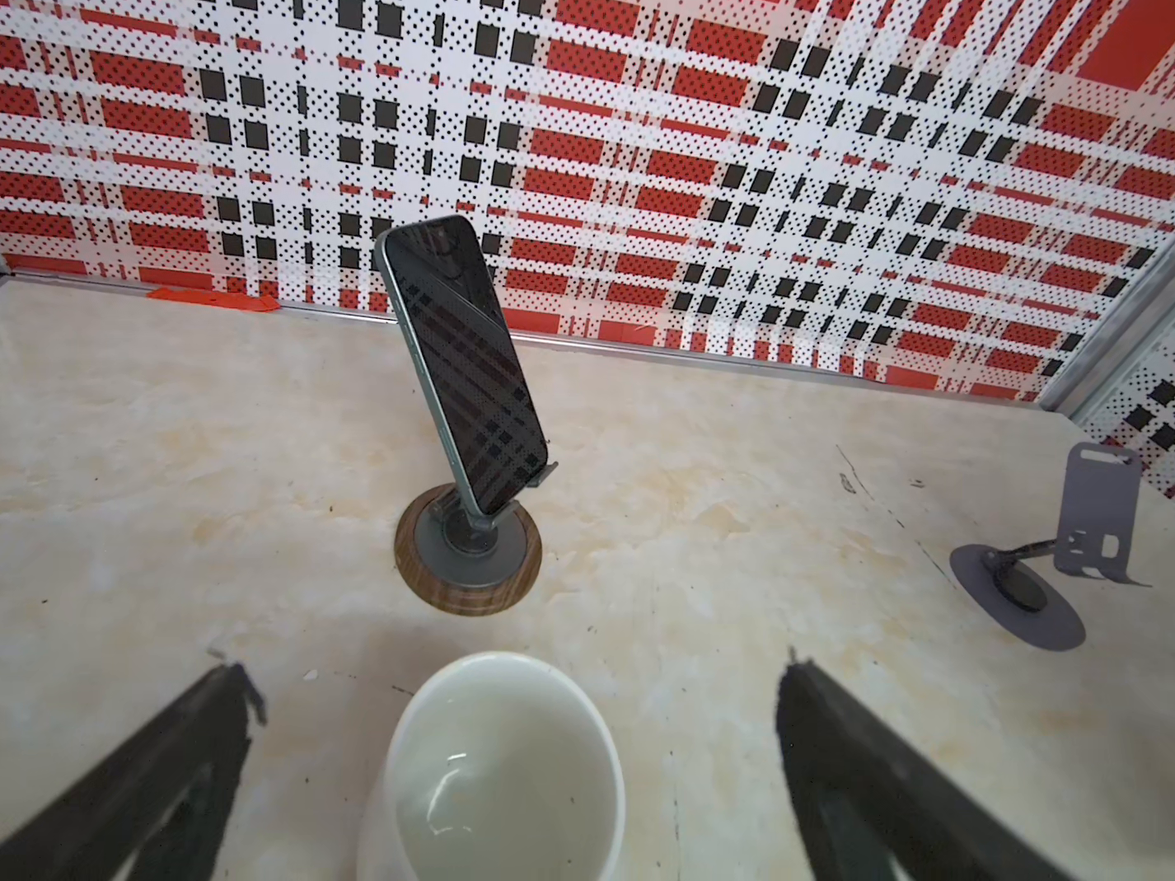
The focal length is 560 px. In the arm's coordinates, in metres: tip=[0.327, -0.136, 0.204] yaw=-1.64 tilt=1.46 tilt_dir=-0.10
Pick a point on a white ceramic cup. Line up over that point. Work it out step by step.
White ceramic cup: pixel (470, 821)
Spot straight below the gripper: below the image
Offset right in the image: about 0.019 m
Offset up in the image: about 0.050 m
Image right, in the arm's axes = (cos(yaw), sin(yaw)) = (cos(-1.64), sin(-1.64)) = (-0.069, -0.998)
Image up, in the arm's axes = (-sin(yaw), cos(yaw)) = (0.998, -0.069)
Move = offset right * image right + offset up * image up = 0.019 * (-0.069, -0.998) + 0.050 * (0.998, -0.069) = (0.049, -0.022) m
Goal = tip + move = (0.327, -0.136) + (0.049, -0.022) = (0.376, -0.158) m
Distance to move = sqrt(0.049^2 + (-0.022)^2) = 0.054 m
Lined up before moving (within 0.02 m)? 0.054 >= 0.02, so no
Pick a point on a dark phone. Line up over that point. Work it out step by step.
Dark phone: pixel (432, 260)
Spot straight below the gripper: below the image
Offset right in the image: about -0.035 m
Offset up in the image: about 0.218 m
Image right, in the arm's axes = (cos(yaw), sin(yaw)) = (cos(-1.64), sin(-1.64)) = (-0.069, -0.998)
Image up, in the arm's axes = (-sin(yaw), cos(yaw)) = (0.998, -0.069)
Move = offset right * image right + offset up * image up = -0.035 * (-0.069, -0.998) + 0.218 * (0.998, -0.069) = (0.220, 0.020) m
Goal = tip + move = (0.327, -0.136) + (0.220, 0.020) = (0.547, -0.116) m
Distance to move = sqrt(0.220^2 + 0.020^2) = 0.221 m
Lined up before moving (within 0.02 m)? 0.221 >= 0.02, so no
